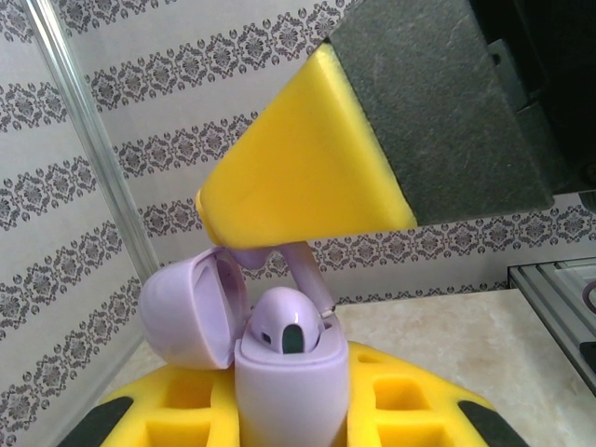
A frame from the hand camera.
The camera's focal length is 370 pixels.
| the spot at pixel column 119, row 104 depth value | 27.0 inches |
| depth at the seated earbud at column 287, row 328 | 2.4 inches |
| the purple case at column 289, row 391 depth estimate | 2.2 inches |
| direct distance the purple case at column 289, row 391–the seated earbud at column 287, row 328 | 0.4 inches |
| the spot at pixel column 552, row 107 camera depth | 3.0 inches |
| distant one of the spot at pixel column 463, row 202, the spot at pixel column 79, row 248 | the spot at pixel column 79, row 248 |
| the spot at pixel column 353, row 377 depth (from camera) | 2.7 inches |
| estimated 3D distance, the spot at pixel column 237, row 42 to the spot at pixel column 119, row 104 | 10.2 inches |
